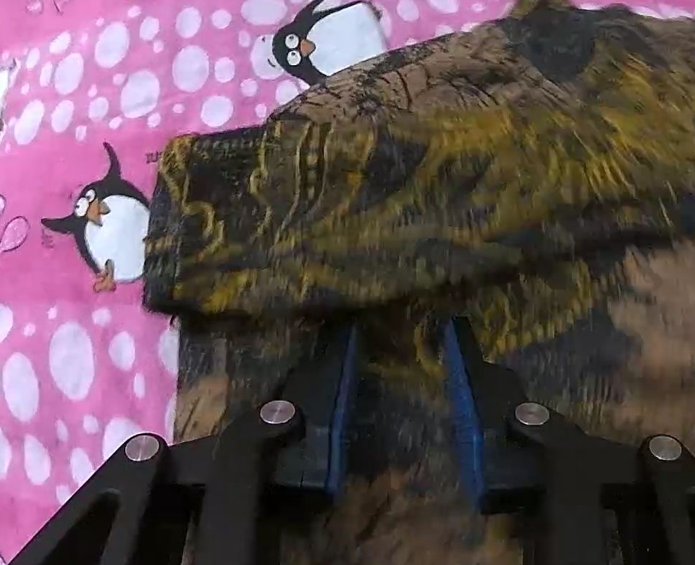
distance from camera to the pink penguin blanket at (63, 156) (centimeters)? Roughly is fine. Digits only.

15

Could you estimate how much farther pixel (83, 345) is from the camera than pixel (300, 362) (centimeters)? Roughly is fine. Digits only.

2

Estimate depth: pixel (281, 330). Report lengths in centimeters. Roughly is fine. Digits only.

11

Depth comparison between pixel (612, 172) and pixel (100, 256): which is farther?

pixel (100, 256)

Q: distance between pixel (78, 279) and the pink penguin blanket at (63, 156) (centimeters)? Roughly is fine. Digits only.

6

